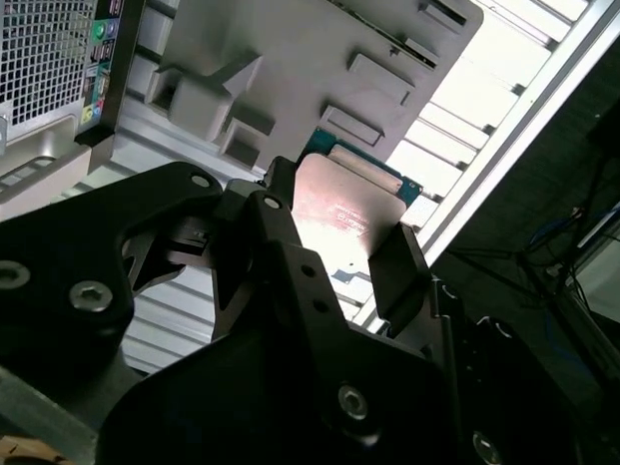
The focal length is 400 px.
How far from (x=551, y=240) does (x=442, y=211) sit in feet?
3.580

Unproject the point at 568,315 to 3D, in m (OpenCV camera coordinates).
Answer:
(0.677, 0.218, 1.023)

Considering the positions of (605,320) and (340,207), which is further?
(605,320)

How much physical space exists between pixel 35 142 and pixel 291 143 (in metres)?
0.200

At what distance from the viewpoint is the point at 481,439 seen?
66 millimetres

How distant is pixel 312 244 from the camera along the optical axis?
5.98 inches

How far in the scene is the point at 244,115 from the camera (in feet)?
1.128

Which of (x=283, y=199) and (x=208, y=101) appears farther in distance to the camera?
(x=208, y=101)

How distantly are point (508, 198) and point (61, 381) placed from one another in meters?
1.404

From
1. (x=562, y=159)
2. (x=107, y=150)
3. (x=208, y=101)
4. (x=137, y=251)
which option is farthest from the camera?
(x=562, y=159)

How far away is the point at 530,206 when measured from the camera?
1.289 metres

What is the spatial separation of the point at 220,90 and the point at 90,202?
0.156 m

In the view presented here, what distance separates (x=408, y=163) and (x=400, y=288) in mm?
271

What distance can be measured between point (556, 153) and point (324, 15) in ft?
3.774

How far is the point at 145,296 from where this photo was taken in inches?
19.20

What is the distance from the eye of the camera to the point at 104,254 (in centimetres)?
7.1

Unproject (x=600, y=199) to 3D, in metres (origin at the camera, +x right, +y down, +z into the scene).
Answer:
(0.921, -0.106, 1.238)

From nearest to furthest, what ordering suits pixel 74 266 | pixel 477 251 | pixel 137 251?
pixel 74 266, pixel 137 251, pixel 477 251

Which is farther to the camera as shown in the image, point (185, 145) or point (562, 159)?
point (562, 159)

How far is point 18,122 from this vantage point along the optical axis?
248 millimetres

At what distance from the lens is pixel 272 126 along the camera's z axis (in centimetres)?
35.1

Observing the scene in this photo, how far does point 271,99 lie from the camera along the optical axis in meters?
0.350

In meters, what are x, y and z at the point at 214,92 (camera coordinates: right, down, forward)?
(-0.052, -0.077, 0.216)
